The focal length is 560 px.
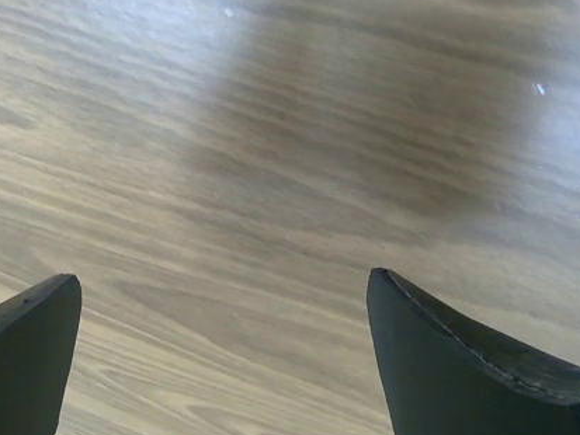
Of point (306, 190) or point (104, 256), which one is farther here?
point (104, 256)

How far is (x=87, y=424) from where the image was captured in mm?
294

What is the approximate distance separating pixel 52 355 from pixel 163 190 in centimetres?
7.2

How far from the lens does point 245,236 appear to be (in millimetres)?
184

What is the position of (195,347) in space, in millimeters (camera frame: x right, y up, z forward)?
(-39, -53, 226)

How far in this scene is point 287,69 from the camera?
5.72 inches

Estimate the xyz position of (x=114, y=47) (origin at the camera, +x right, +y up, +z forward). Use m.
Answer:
(-0.050, 0.049, 0.154)

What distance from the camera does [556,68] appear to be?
0.130 metres

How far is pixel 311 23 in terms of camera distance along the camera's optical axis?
137 mm

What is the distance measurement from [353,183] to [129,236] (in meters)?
0.086

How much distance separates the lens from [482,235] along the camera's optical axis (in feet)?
0.527

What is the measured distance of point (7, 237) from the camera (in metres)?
0.217

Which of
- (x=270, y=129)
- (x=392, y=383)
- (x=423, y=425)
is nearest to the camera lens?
(x=423, y=425)

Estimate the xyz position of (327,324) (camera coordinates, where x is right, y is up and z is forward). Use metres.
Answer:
(0.013, -0.038, 0.198)

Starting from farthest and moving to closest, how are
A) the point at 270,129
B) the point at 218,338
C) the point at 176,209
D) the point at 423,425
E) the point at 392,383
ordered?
1. the point at 218,338
2. the point at 176,209
3. the point at 270,129
4. the point at 392,383
5. the point at 423,425

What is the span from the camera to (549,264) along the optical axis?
0.161 metres

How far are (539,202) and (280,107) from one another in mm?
73

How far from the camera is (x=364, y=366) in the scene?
20.6 cm

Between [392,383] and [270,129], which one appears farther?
[270,129]

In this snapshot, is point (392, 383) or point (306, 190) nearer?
point (392, 383)

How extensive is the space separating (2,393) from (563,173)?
13.7 cm

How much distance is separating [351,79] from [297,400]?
5.52 inches
